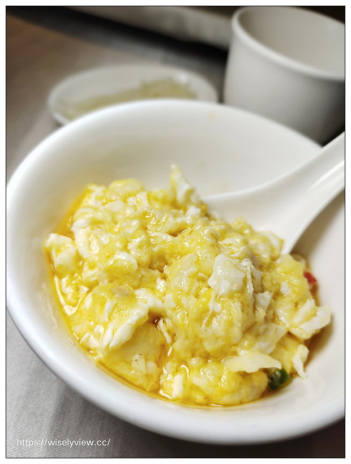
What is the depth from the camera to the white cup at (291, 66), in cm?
19.2
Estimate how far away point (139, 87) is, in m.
0.194
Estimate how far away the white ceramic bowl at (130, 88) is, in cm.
20.6
